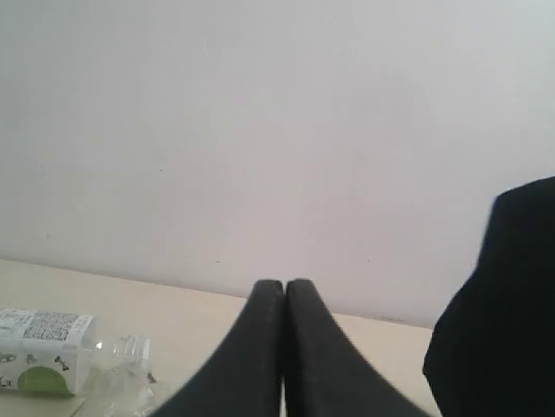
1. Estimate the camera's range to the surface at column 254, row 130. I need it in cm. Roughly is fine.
Somewhere near 68 cm.
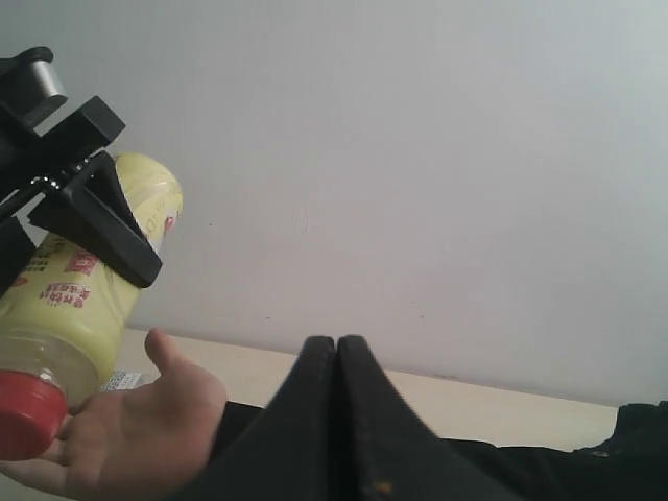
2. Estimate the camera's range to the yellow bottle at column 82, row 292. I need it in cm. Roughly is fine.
Somewhere near 24 cm.
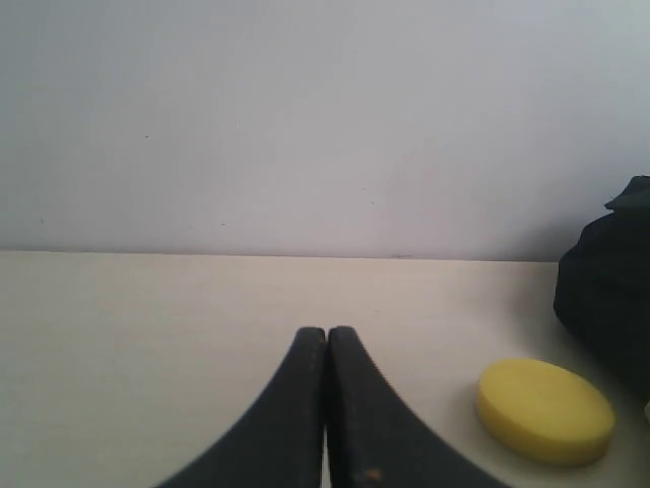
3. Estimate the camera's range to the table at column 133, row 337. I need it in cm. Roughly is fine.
Somewhere near 52 cm.
